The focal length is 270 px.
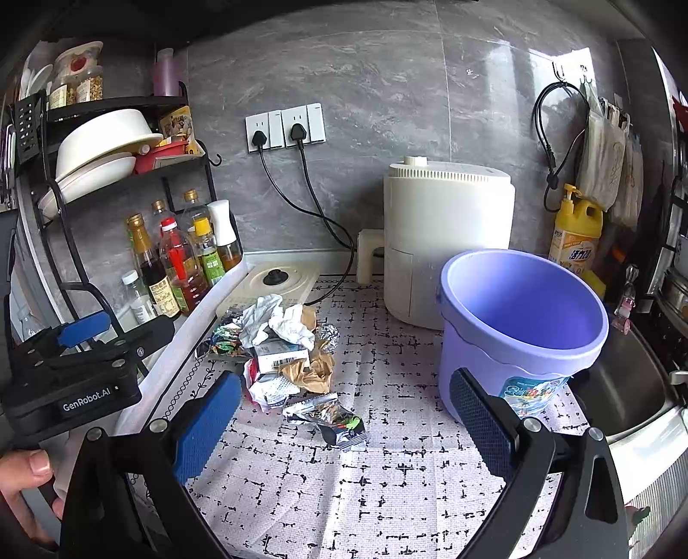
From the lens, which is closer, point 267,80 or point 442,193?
point 442,193

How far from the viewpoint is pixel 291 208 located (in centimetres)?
58.0

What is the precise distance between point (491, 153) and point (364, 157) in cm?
27.8

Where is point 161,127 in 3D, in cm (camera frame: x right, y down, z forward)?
(-46.8, -42.8, 45.2)

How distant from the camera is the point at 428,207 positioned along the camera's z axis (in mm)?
319

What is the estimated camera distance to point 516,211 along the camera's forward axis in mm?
492

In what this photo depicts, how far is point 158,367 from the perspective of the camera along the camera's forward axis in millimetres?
351

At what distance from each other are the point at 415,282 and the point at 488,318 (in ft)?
0.401

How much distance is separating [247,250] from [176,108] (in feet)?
1.426

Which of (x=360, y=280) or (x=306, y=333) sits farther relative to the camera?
(x=360, y=280)

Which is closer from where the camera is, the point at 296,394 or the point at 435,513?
the point at 435,513

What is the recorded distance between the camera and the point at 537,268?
0.275 meters

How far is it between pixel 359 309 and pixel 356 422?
0.854 ft

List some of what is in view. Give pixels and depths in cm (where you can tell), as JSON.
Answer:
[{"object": "loose wrapper", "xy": [330, 416], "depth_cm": 28.2}, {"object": "steel sink", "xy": [623, 387]}]

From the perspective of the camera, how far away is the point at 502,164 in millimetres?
446

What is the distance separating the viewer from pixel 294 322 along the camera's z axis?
0.369 meters

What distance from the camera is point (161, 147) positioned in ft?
1.180

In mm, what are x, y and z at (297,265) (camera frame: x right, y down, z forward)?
(-109, -68, 613)
